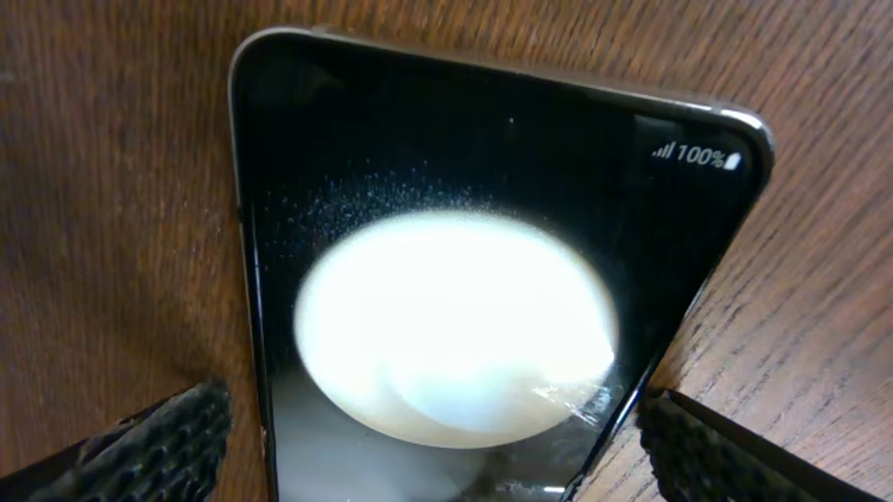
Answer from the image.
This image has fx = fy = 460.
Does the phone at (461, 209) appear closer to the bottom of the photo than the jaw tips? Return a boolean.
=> false
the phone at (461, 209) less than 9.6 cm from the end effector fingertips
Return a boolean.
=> true
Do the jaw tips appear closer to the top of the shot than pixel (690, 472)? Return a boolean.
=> true
